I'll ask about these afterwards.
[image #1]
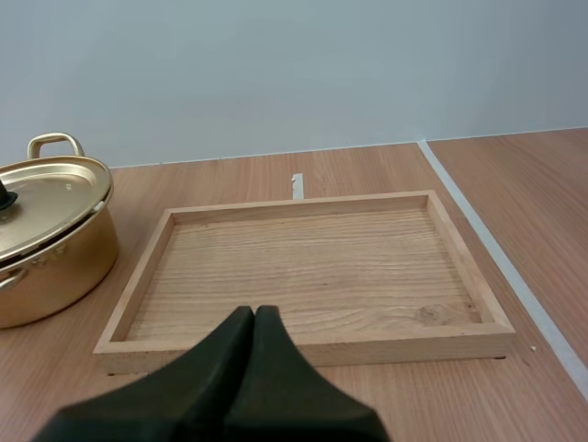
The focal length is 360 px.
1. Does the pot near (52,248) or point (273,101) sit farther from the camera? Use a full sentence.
Looking at the pot near (52,248) and point (273,101), the one further back is point (273,101).
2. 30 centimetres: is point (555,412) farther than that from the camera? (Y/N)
N
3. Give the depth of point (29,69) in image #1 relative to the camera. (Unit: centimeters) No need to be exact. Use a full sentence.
Measured from the camera, point (29,69) in image #1 is 41 centimetres away.
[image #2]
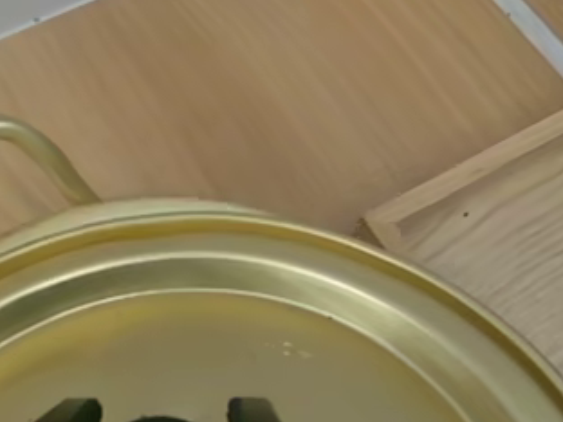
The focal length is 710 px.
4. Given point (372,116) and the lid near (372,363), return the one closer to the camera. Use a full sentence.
Between point (372,116) and the lid near (372,363), the one closer to the camera is the lid near (372,363).
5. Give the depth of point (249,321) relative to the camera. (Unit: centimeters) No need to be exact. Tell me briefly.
The camera's distance to point (249,321) comes out to 16 centimetres.
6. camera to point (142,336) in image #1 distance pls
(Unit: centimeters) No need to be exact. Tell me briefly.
The depth of point (142,336) in image #1 is 25 centimetres.
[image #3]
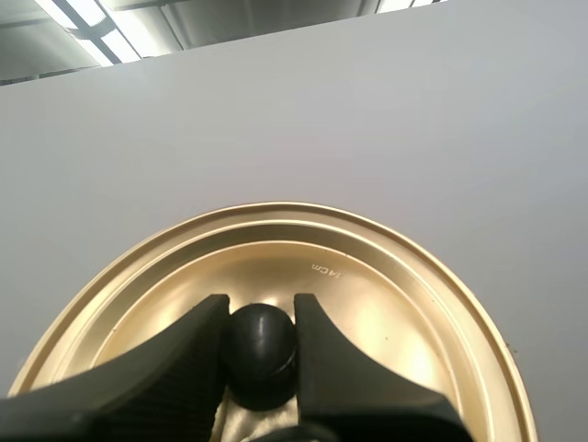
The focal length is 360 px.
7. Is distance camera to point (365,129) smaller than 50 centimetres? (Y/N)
Y
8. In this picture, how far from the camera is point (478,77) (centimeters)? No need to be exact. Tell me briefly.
From the lens, point (478,77) is about 32 centimetres away.
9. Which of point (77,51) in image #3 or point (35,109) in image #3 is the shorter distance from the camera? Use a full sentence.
Checking point (77,51) in image #3 against point (35,109) in image #3, the one with less depth is point (35,109) in image #3.
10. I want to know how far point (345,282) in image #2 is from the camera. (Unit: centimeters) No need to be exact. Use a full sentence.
Looking through the camera, point (345,282) in image #2 is about 17 centimetres away.
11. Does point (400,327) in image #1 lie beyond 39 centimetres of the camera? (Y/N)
N
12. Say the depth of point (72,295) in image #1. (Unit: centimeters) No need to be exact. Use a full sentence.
Point (72,295) in image #1 lies at roughly 29 centimetres from the camera.
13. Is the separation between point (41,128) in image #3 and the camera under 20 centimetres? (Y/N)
N
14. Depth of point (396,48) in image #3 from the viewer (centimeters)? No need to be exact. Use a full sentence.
As far as I can tell, point (396,48) in image #3 is 35 centimetres from the camera.
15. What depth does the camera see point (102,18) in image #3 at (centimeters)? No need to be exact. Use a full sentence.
Measured from the camera, point (102,18) in image #3 is 161 centimetres away.
